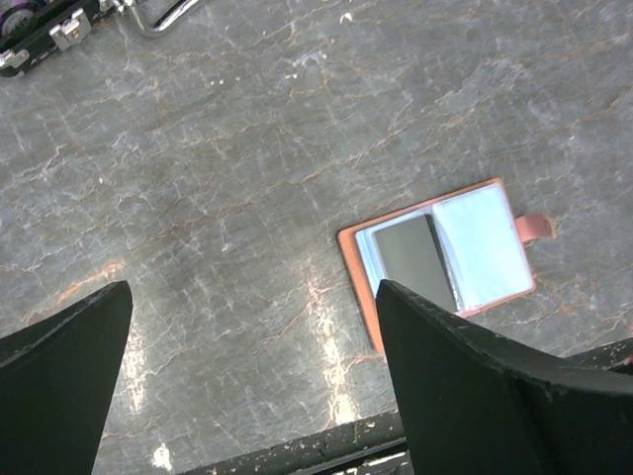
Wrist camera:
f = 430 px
What is the lateral distance, with direction, from the gripper tips to the dark grey VIP card? Give it in cm. 12.4cm right
How far should the end effector advance along its axis to be level with the dark grey VIP card? Give it in cm. 14.0cm
